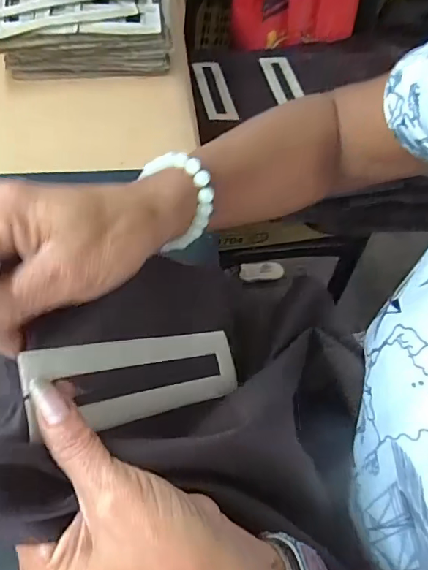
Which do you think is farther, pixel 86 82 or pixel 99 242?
pixel 86 82

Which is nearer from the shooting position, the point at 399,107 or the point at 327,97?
the point at 399,107

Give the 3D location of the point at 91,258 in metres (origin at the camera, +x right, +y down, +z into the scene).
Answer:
(-0.053, -0.011, 0.193)

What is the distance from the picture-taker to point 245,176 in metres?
0.280

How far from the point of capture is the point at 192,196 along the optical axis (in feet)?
0.800

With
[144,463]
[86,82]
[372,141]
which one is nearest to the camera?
[144,463]

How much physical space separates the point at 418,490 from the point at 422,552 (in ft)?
0.093

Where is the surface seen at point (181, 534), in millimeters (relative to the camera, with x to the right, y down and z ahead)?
(-13, 91, 167)

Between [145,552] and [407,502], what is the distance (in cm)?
14.7

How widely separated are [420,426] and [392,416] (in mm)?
18

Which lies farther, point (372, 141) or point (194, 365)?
point (372, 141)

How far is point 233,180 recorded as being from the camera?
0.277 meters

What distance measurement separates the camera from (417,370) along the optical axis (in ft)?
0.840

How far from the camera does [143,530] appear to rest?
0.541 ft

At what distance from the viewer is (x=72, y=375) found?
203 millimetres

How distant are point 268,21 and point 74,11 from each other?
537 millimetres

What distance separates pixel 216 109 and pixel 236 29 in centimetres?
29.3

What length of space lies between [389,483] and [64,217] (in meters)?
0.218

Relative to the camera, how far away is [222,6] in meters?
0.846

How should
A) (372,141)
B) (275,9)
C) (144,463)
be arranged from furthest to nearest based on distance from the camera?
(275,9) → (372,141) → (144,463)

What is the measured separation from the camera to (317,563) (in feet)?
0.699

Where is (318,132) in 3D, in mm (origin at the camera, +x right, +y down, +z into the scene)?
(62, -94, 310)

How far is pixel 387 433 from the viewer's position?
0.269m
